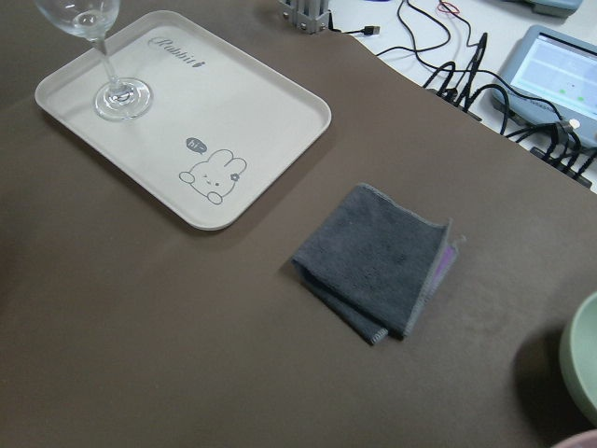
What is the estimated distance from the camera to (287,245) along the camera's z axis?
432 mm

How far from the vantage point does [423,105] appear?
0.533m

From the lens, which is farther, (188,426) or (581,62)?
(581,62)

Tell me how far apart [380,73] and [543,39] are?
0.366 meters

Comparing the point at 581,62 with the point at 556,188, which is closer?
the point at 556,188

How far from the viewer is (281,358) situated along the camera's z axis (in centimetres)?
37.7

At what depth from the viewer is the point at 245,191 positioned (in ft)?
1.509

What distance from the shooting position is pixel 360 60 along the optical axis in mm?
567

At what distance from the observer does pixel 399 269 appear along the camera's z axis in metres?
0.415

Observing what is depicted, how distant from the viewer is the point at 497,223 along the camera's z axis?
1.489ft

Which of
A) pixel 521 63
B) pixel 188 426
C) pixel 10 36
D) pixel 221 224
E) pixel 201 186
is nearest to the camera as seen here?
pixel 188 426

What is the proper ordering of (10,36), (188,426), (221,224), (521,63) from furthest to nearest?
1. (521,63)
2. (10,36)
3. (221,224)
4. (188,426)

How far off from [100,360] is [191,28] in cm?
43.5

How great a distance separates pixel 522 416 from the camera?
0.361 m

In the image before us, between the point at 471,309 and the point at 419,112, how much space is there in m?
0.248

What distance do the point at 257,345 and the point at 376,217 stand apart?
173 mm

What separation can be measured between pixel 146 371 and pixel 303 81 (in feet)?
1.236

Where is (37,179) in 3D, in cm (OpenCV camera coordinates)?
(-28.0, -4.6, 46.1)

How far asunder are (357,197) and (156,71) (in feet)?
1.009

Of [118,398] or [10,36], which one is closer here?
[118,398]

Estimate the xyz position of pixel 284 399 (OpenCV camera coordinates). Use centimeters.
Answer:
(-1.3, 14.8, 36.1)

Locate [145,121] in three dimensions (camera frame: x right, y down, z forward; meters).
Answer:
(-0.180, -0.118, 0.503)

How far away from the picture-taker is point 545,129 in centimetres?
55.6
